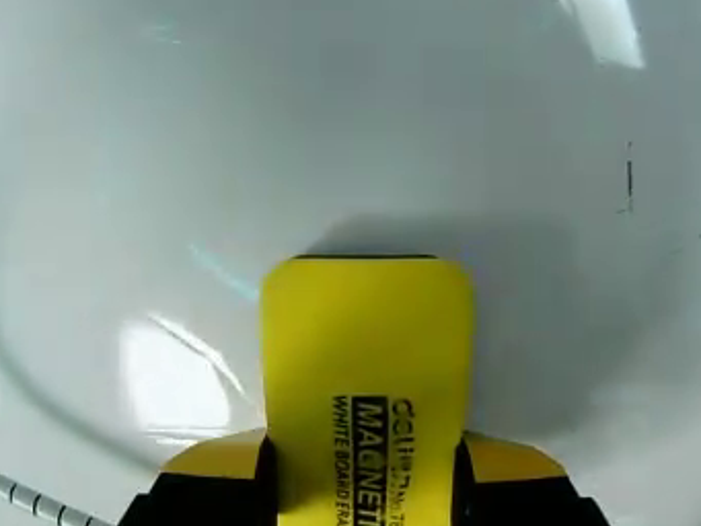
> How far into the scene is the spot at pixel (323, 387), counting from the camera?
~9.9 cm.
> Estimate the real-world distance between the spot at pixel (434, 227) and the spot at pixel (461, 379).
~4.5 cm.
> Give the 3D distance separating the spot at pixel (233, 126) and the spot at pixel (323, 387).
~8.0 cm.
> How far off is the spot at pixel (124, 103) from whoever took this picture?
~12.5 cm.
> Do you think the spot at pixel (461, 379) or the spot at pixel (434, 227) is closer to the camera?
The spot at pixel (461, 379).
